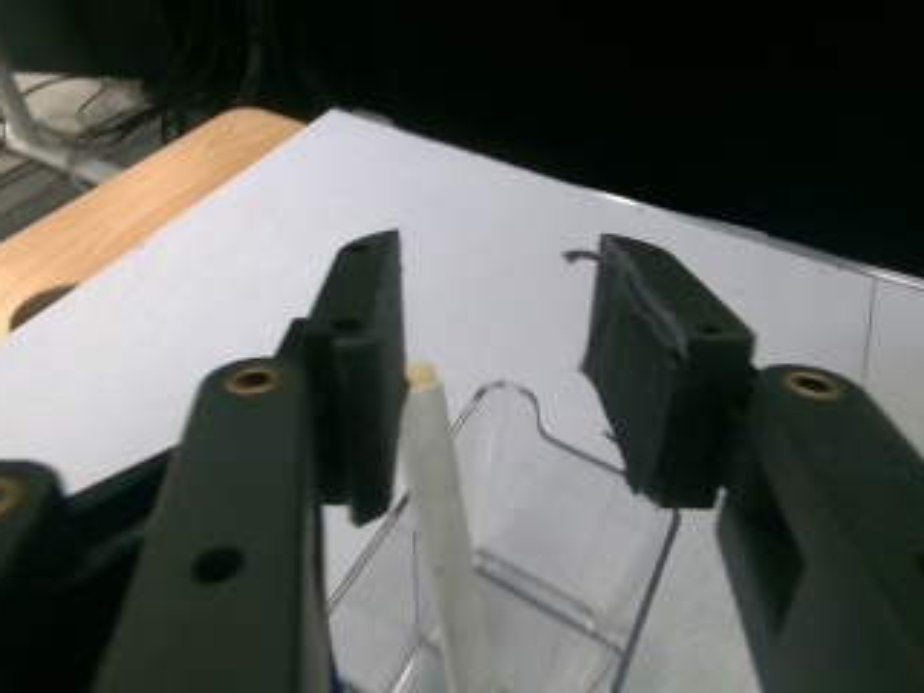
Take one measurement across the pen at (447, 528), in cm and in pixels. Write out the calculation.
True span ≈ 1.1 cm
Endpoints: (416, 535), (465, 525)
Apparent span = √((465 - 416)² + (535 - 525)²) = 50 px
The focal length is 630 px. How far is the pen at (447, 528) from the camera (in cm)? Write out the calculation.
Distance from the camera = focal length × true span / apparent span = 630 × 1.1 / 50 = 13.9 cm
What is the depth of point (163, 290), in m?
0.34
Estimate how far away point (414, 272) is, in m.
0.36
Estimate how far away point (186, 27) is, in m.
1.41
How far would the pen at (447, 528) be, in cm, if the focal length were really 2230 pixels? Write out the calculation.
Distance from the camera = focal length × true span / apparent span = 2230 × 1.1 / 50 = 49.1 cm
